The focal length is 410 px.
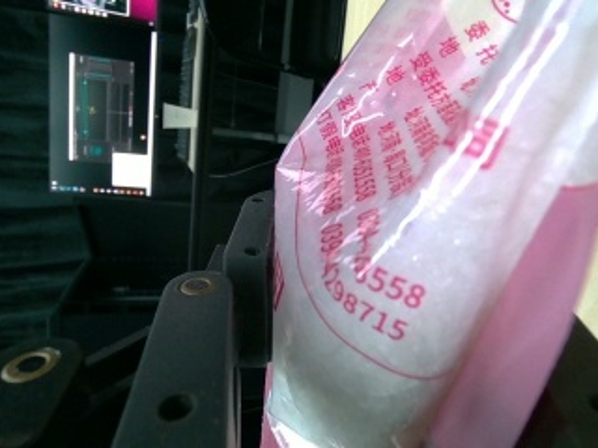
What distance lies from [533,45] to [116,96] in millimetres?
1977

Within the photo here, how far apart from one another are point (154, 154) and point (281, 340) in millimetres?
1915

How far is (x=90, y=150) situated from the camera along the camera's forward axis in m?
1.800

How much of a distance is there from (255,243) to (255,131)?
5.338 ft

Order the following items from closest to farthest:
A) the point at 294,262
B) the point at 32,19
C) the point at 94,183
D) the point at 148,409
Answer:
the point at 148,409 < the point at 294,262 < the point at 94,183 < the point at 32,19

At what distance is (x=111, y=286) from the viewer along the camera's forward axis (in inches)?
84.12

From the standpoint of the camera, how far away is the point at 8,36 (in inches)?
78.39

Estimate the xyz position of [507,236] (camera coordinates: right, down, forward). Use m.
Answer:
(0.029, 0.002, 0.055)

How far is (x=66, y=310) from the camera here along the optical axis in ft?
5.954

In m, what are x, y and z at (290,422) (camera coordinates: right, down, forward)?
(-0.002, 0.040, 0.081)

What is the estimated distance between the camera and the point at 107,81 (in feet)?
5.772

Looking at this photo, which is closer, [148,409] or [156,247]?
[148,409]

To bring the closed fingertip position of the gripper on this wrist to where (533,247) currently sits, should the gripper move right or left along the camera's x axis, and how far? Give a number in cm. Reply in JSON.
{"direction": "right", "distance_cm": 1.9}

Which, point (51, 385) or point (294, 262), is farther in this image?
point (294, 262)

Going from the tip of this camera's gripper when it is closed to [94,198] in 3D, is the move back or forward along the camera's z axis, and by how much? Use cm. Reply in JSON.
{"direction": "forward", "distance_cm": 174.0}

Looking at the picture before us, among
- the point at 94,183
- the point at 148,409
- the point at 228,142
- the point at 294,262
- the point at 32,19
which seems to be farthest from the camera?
the point at 32,19

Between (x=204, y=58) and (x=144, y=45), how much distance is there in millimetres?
747

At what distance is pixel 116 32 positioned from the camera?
173.9 cm

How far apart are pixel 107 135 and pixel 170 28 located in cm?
54.6

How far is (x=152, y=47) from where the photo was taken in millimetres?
1767

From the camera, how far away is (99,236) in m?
2.085

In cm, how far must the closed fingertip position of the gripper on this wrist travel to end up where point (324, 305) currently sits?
4.4

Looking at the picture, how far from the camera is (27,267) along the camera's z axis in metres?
2.225

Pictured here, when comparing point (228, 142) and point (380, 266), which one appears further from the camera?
point (228, 142)

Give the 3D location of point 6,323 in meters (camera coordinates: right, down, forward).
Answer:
(-1.608, 0.551, 2.267)

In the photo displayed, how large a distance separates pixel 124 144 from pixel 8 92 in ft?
2.515

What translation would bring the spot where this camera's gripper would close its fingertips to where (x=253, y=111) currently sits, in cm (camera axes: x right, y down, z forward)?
(-20.5, -48.0, 161.0)
